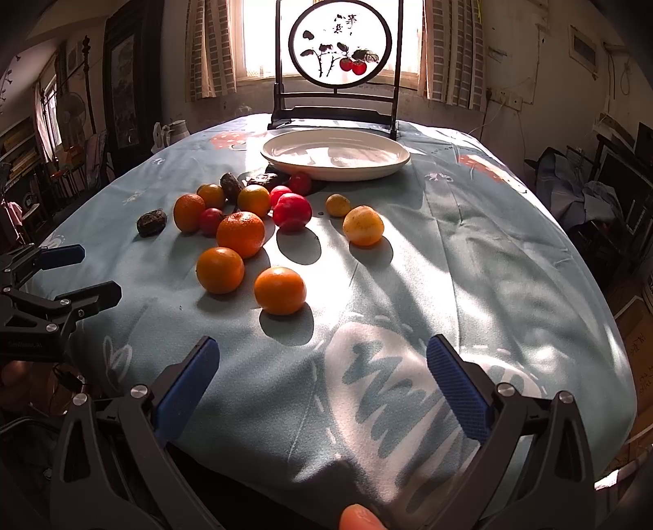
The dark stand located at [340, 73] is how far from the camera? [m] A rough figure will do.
0.55 m

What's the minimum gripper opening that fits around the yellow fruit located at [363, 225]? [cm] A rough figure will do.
4 cm

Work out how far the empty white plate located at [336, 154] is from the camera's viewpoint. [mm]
435 mm

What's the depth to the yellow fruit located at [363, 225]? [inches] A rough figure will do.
9 in

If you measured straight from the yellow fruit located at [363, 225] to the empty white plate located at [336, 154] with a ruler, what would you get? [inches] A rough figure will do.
11 in

